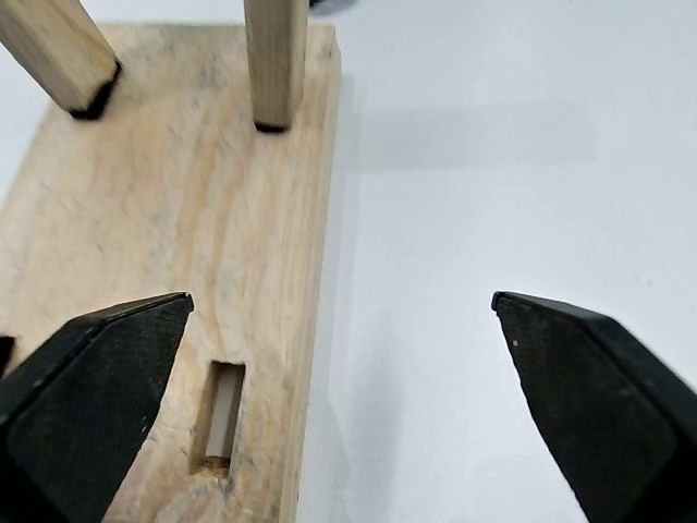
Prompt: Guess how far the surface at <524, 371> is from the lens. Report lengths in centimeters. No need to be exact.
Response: 8 cm

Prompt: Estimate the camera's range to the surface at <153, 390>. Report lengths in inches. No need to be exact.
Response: 3 in

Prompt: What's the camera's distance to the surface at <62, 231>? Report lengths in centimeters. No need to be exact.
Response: 14 cm

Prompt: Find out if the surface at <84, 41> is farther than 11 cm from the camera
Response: yes

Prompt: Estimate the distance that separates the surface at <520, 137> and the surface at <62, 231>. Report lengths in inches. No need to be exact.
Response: 9 in

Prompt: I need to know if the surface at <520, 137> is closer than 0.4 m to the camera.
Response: yes

